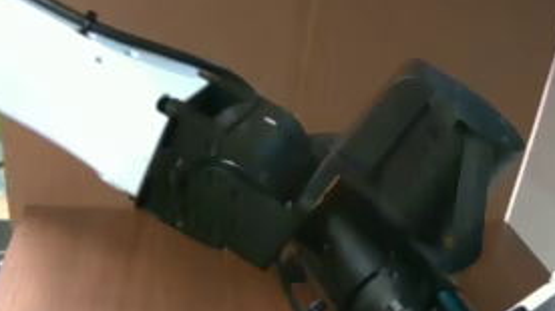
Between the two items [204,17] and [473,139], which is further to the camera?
[204,17]

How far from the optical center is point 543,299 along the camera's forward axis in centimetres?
28.3

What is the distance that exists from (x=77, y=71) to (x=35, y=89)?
0.078 ft

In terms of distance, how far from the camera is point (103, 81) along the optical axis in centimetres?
31.1

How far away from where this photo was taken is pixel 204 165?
304mm

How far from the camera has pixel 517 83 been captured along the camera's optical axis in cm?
103.7

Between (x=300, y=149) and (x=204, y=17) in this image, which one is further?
(x=204, y=17)

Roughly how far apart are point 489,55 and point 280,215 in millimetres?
802

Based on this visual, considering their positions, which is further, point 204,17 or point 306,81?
point 306,81

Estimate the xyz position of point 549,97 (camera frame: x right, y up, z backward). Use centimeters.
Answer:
(45.5, 9.9, -104.9)

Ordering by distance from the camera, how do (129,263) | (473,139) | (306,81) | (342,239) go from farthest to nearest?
(306,81) > (129,263) > (342,239) > (473,139)

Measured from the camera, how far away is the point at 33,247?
91.7cm

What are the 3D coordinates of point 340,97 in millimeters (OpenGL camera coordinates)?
(100, 88, -1001)

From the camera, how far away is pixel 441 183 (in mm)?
283

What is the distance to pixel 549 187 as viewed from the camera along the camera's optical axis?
1.027 meters

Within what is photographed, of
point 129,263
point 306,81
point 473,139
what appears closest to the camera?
point 473,139

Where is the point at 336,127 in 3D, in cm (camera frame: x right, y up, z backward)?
(9.6, 4.3, -102.3)

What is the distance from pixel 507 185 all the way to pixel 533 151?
3.39 inches

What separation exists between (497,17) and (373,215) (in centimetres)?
77.3

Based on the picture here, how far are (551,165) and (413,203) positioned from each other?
832 mm

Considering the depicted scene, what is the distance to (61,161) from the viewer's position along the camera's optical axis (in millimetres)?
1000

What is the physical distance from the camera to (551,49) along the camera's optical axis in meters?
1.019

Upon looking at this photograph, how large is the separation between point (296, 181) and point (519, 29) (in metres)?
0.806
